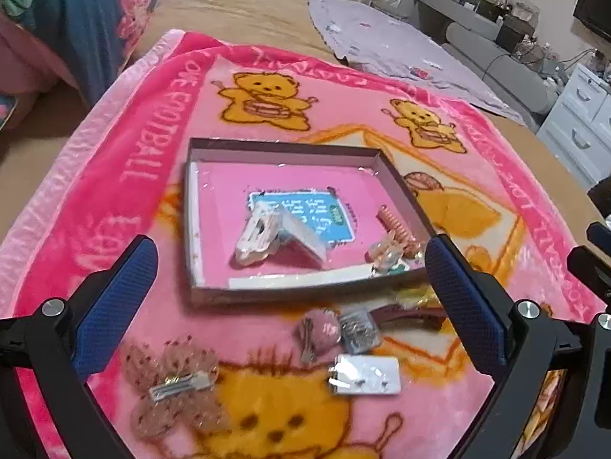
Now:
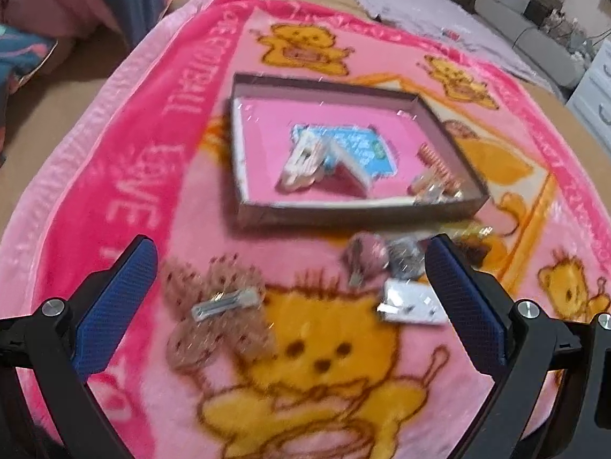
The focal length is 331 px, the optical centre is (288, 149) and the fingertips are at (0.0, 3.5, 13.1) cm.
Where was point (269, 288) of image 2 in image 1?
[223, 366]
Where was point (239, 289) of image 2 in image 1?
[191, 373]
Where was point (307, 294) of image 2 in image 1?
[260, 371]
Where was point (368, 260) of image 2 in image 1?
[319, 338]
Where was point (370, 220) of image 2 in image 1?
[324, 293]
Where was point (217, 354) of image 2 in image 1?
[176, 427]
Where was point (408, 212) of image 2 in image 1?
[363, 284]
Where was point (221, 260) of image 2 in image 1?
[175, 343]
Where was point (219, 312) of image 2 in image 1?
[174, 393]
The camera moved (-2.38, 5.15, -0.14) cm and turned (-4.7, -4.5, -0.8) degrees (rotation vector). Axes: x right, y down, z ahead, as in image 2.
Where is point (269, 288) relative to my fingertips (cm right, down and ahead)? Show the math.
Match in image 1: (223, 366)
Lens distortion: too large to triangulate
Depth: about 25.8 cm
Right of the camera: about -1.7 cm
Down from the camera: about 11.6 cm
Offset = (right, down, depth) - fingertips = (-1.7, 11.6, 25.8) - (0.0, 3.5, 13.1) = (-1.7, 8.1, 12.7) cm
Is that point where the fingertips would close? no
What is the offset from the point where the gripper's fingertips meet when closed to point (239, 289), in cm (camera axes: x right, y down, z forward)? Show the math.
Match in image 1: (191, 373)
Lens distortion: too large to triangulate
Depth: about 22.1 cm
Right of the camera: about -3.6 cm
Down from the camera: about 10.1 cm
Offset = (right, down, depth) - fingertips = (-3.6, 10.1, 22.1) - (0.0, 3.5, 13.1) = (-3.6, 6.6, 9.0) cm
Is that point where the fingertips would close? no
